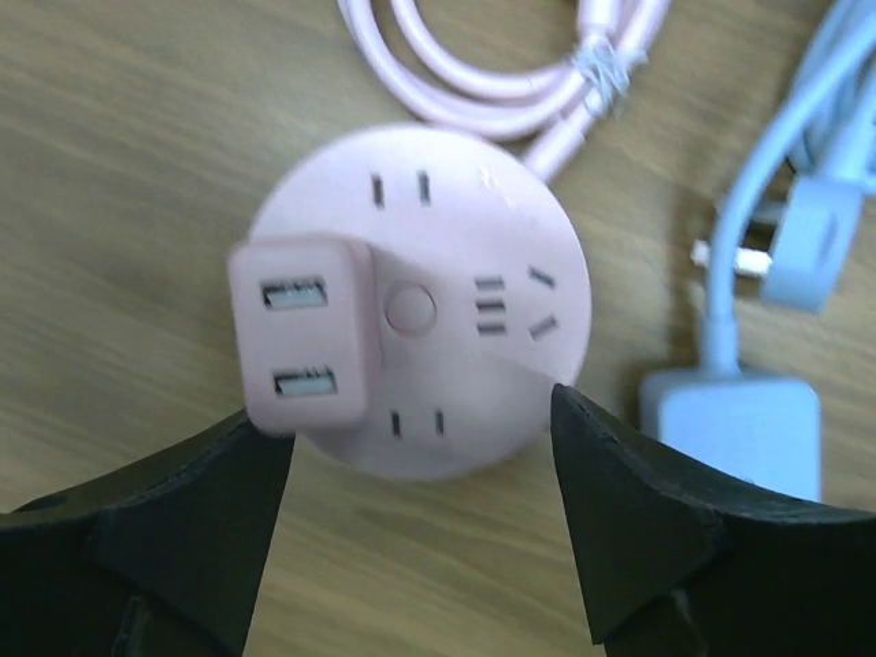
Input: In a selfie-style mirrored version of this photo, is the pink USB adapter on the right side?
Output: yes
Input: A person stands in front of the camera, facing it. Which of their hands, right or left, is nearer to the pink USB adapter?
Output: right
